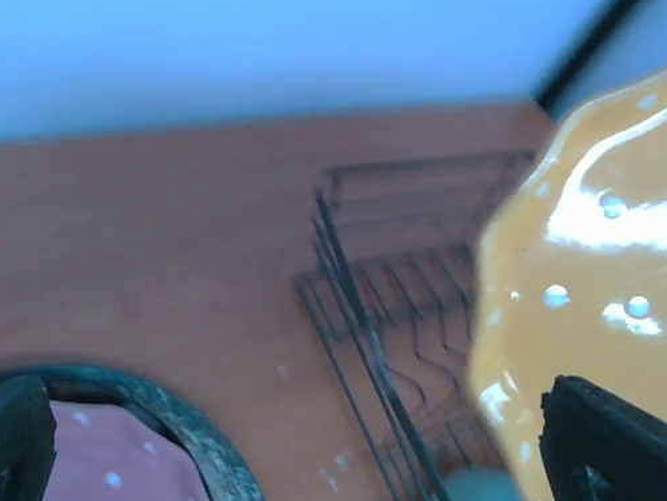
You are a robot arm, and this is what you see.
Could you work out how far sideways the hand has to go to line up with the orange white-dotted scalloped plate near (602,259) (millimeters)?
Right by 101 millimeters.
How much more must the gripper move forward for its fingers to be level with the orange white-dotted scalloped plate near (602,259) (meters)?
0.079 meters.
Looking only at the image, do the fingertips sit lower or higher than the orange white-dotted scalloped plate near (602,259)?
Lower.
